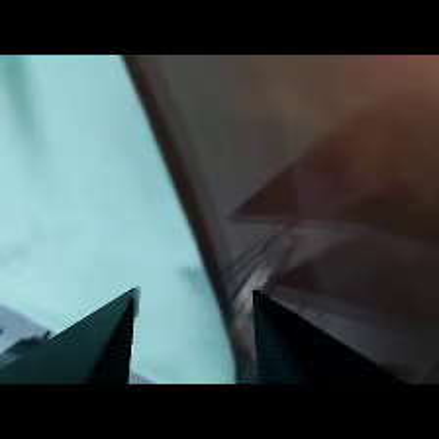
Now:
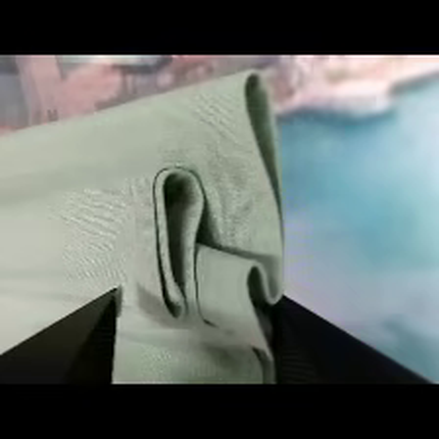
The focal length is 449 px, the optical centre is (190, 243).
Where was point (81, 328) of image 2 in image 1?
on the gripper
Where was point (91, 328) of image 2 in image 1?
on the gripper
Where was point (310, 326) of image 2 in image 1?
on the gripper
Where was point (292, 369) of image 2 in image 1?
on the gripper
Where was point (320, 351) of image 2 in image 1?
on the gripper
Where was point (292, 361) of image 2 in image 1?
on the gripper
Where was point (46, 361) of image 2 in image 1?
on the gripper
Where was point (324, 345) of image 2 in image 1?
on the gripper
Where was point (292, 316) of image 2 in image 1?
on the gripper
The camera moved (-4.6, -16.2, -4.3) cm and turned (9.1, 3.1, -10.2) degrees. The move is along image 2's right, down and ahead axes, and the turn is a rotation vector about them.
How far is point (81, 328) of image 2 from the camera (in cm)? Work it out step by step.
Same point in image 1: it moves with the camera, so can't triangulate
Estimated depth ≈ 13.4 cm
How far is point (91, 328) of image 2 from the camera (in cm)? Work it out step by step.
Same point in image 1: it moves with the camera, so can't triangulate
Estimated depth ≈ 13.6 cm
